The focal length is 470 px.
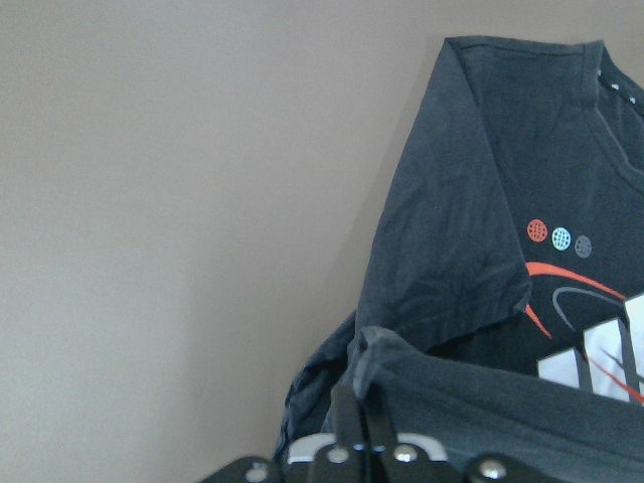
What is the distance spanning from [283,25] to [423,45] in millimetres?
115

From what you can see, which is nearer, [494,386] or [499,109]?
[494,386]

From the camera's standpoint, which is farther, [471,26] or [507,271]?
[471,26]

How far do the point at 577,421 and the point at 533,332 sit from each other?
16.8 cm

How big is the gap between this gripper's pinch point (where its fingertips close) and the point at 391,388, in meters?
0.03

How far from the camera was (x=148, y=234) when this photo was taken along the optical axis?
315 millimetres

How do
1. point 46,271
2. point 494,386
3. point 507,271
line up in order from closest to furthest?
point 494,386 → point 46,271 → point 507,271

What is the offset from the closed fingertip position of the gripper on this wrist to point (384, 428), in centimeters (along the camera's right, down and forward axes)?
(0.4, -0.7, -3.2)

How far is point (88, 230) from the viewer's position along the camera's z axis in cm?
30.6

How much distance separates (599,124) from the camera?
0.40 meters

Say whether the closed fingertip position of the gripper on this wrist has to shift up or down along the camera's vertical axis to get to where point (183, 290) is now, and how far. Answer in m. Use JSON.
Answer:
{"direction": "up", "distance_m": 0.025}

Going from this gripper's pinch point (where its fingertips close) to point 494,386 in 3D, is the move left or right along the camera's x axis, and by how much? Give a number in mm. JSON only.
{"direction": "right", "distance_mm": 57}

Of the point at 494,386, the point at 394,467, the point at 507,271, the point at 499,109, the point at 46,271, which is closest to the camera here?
the point at 394,467

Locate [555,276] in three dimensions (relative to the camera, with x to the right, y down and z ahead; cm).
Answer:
(18.1, 2.8, 36.8)

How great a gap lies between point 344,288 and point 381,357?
0.16 meters

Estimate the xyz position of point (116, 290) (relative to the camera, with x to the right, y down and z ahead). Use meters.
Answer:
(-0.138, 0.033, 0.307)

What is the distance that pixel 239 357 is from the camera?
1.044ft

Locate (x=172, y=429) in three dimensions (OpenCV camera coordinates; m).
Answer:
(-0.100, 0.122, 0.301)

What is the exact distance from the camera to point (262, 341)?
323 mm

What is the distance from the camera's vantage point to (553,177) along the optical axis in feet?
1.27

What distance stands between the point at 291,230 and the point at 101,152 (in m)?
0.14

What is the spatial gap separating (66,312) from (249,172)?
0.15 m

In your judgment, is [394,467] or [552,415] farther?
[552,415]

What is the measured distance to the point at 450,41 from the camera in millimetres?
387

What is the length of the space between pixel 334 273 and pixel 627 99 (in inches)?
12.50

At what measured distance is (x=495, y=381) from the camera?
191 millimetres

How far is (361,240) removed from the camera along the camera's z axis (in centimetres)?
35.0
